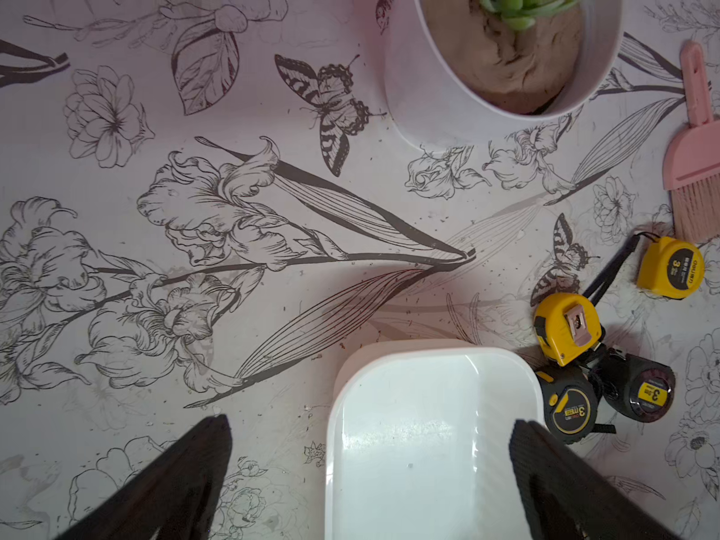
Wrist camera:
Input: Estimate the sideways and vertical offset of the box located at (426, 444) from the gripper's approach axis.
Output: 4.9 centimetres to the right, then 17.8 centimetres down
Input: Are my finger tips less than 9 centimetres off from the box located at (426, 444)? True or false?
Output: False
